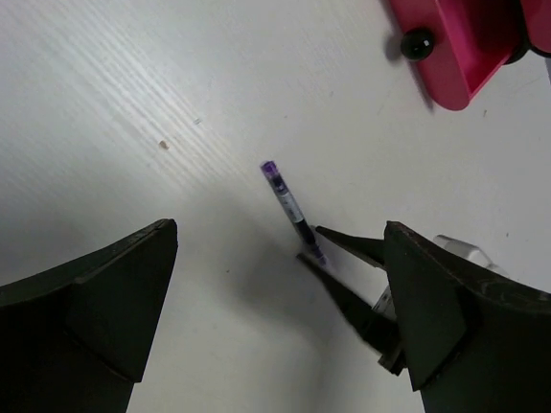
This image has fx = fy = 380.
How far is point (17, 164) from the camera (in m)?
0.210
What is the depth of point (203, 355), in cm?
29.7
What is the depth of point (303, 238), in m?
0.337
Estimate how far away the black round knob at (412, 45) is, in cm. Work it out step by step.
Actual span ~ 2.9 cm
Edges: (401, 45), (433, 45)
Span in the image = 433 - 401 = 32 px
Depth = focal length * actual span / span in the image = 380 * 2.9 / 32 = 34.4 cm
